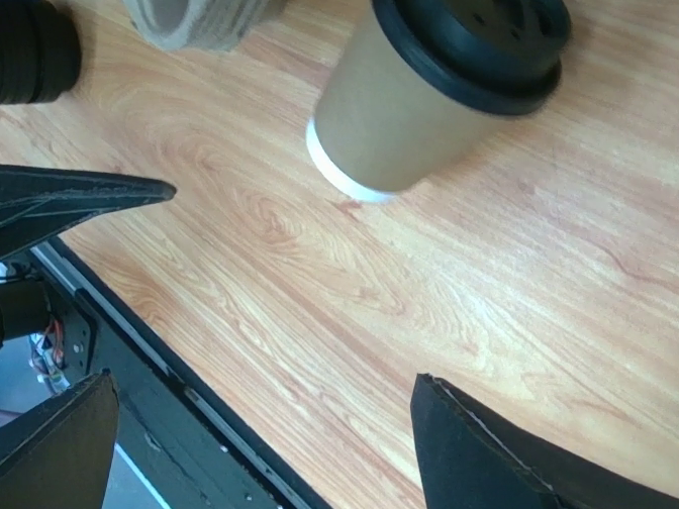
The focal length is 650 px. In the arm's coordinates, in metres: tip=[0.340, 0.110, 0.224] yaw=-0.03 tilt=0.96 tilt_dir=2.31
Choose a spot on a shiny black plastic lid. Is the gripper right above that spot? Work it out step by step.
Shiny black plastic lid: pixel (472, 15)
Spot straight below the gripper: (598, 263)
Gap right in the picture ~ -0.025 m
Gap up in the picture ~ 0.098 m
Picture right, in the arm's axes = (cos(yaw), sin(yaw)) = (cos(-0.03), sin(-0.03)) = (1.000, -0.030)
Picture up, in the arm's axes = (-sin(yaw), cos(yaw)) = (0.030, 1.000)
Move = gap right * picture right + gap up * picture up = -0.025 * (1.000, -0.030) + 0.098 * (0.030, 1.000) = (-0.022, 0.099) m
New position = tip + move = (0.340, 0.110) + (-0.022, 0.099) = (0.318, 0.209) m
Length of the move = sqrt((-0.022)**2 + 0.099**2) = 0.101 m
Lined up (within 0.02 m)? 0.101 >= 0.02, so no
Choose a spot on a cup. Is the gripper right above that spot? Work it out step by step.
Cup: pixel (446, 71)
Spot straight below the gripper: (598, 263)
Gap right in the picture ~ -0.031 m
Gap up in the picture ~ 0.079 m
Picture right, in the arm's axes = (cos(yaw), sin(yaw)) = (cos(-0.03), sin(-0.03)) = (1.000, -0.030)
Picture up, in the arm's axes = (-sin(yaw), cos(yaw)) = (0.030, 1.000)
Move = gap right * picture right + gap up * picture up = -0.031 * (1.000, -0.030) + 0.079 * (0.030, 1.000) = (-0.029, 0.080) m
New position = tip + move = (0.340, 0.110) + (-0.029, 0.080) = (0.311, 0.190) m
Length of the move = sqrt((-0.029)**2 + 0.080**2) = 0.085 m
Lined up (within 0.02 m)? 0.085 >= 0.02, so no
